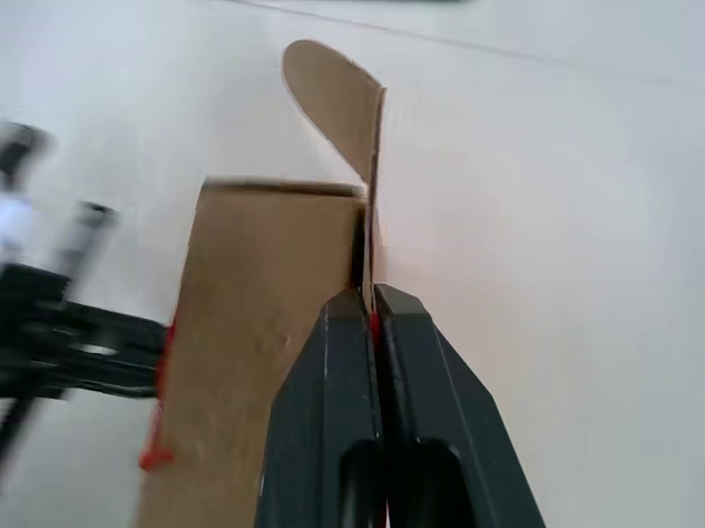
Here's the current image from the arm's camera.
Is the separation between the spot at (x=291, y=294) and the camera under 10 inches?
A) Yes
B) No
A
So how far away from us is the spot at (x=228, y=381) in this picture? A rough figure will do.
4 inches.
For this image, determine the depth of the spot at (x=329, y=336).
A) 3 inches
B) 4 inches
A
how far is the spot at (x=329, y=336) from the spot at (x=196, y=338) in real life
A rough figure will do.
2 inches.
